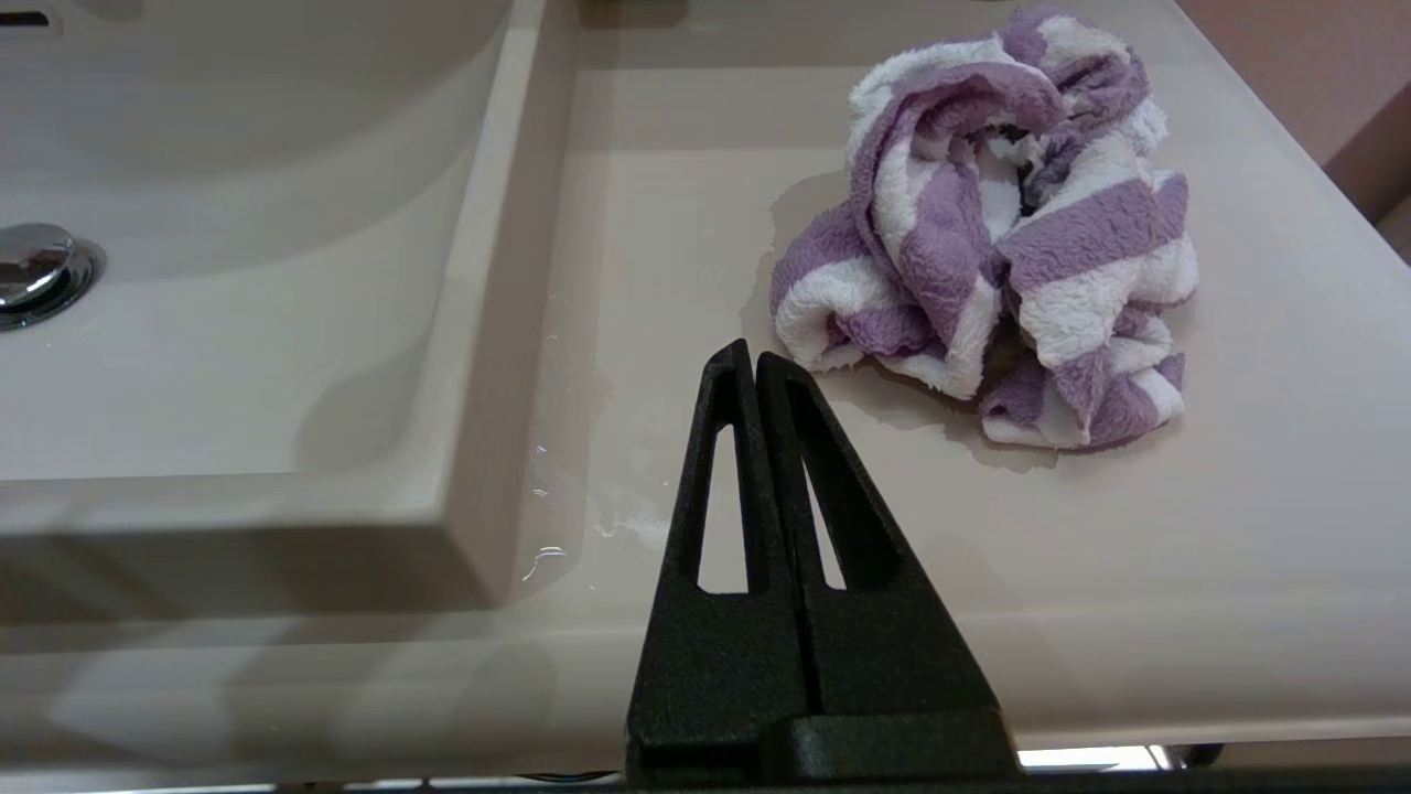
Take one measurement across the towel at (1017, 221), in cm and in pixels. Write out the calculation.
Real size ≈ 13.6 cm
Endpoints: (846, 157), (1194, 288)
Apparent size = √((1194 − 846)² + (288 − 157)²) = 372 px
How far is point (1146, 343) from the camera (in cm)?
24.4
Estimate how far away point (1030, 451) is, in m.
0.244
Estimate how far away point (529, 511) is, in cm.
24.0
